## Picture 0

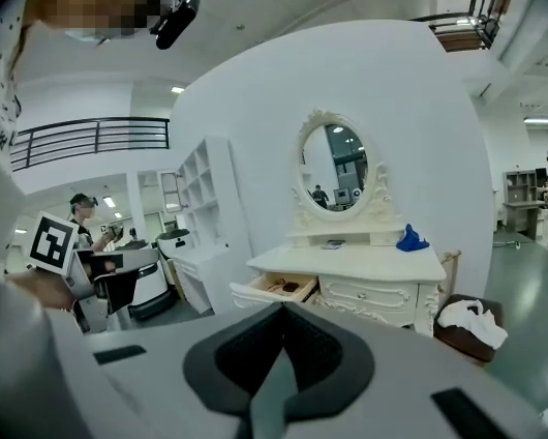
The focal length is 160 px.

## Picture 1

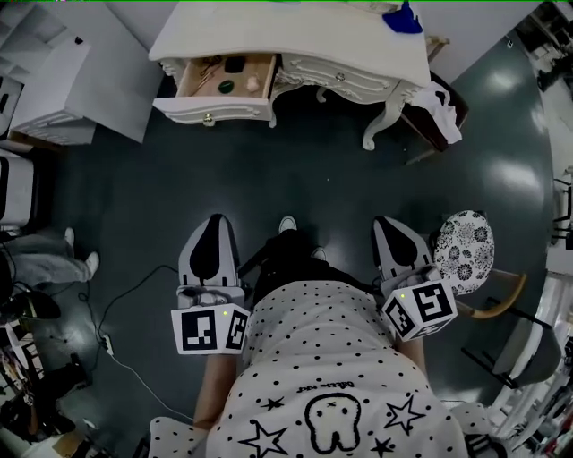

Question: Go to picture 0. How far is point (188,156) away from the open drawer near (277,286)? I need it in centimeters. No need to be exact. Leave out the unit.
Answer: 181

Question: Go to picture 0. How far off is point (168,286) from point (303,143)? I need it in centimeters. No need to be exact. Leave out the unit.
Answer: 286

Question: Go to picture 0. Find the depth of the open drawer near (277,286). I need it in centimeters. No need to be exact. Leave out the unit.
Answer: 84

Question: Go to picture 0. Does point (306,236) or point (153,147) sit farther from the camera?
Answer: point (153,147)

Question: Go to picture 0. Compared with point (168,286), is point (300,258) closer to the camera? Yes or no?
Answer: yes

